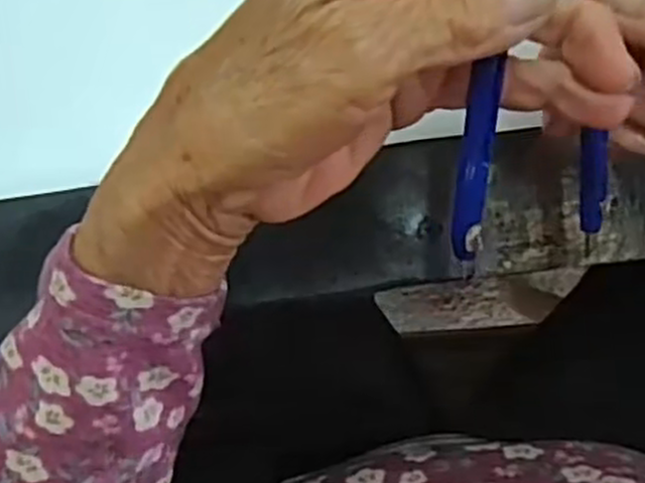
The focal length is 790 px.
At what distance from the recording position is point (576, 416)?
17.41 inches

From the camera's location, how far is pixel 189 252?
0.660 feet

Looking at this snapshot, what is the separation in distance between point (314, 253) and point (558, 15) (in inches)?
4.76

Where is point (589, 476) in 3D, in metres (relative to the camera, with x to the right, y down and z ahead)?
(0.097, 0.087, 0.315)

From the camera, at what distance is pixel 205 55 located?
181 mm

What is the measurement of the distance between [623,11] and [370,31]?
9.0 centimetres

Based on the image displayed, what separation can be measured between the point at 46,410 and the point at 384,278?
136 millimetres

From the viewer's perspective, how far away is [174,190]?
181 millimetres

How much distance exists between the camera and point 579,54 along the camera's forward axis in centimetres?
21.0

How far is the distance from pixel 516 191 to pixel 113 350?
17.5 centimetres

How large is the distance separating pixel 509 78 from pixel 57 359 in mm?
141

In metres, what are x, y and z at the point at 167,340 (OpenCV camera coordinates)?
(-0.043, 0.027, 0.212)

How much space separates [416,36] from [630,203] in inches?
6.65

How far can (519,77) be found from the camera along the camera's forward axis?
21.5cm

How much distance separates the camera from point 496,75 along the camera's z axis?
210mm

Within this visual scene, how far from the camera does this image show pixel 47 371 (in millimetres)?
207

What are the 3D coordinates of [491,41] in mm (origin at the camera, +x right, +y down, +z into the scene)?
(38, -47, 189)

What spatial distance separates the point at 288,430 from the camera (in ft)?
1.297
